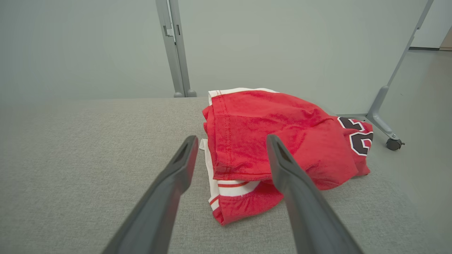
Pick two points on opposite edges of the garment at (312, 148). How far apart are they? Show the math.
Physical size ≈ 22.7 cm
Edges: (206, 158), (371, 144)
Size in the image = sqrt((371 - 206)^2 + (158 - 144)^2) = 166 px
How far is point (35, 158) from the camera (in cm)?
27.2
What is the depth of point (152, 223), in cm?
5.9
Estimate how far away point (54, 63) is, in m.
0.663
